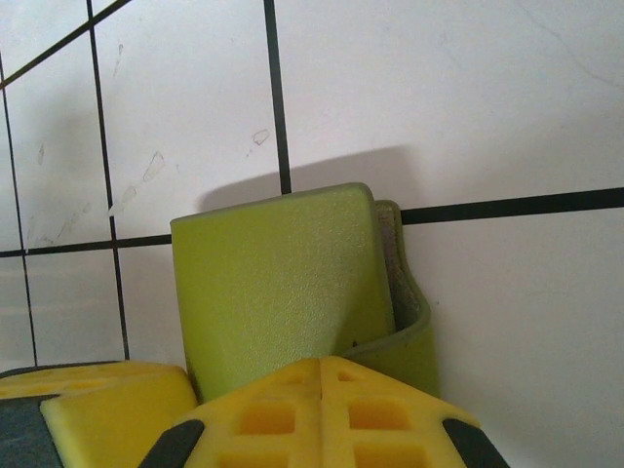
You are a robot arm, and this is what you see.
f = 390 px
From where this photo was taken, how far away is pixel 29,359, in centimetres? The camera is 23.5 centimetres from pixel 29,359.
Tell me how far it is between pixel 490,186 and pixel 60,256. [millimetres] About 211 millimetres apart.
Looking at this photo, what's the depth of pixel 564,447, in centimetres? 8.5 centimetres from the camera.
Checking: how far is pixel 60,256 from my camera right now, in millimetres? Looks like 204 millimetres.
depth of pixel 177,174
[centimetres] It's 14.7 centimetres away.
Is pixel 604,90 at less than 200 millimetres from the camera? yes
